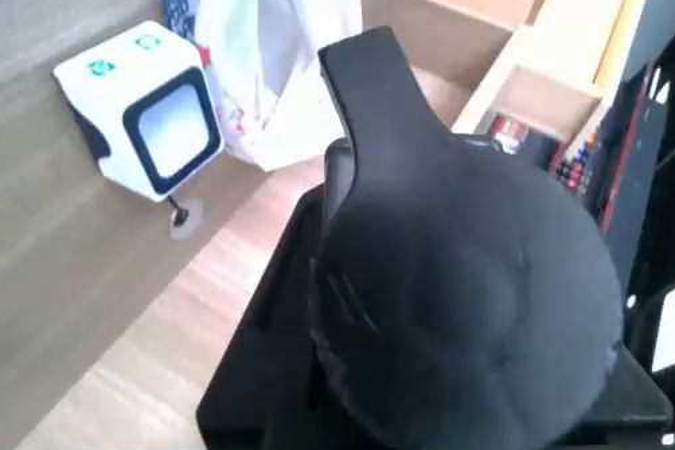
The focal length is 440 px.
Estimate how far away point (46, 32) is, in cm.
29.6
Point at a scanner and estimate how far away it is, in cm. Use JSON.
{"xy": [147, 124], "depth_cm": 34.0}
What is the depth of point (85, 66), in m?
0.318
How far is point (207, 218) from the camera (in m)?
0.579
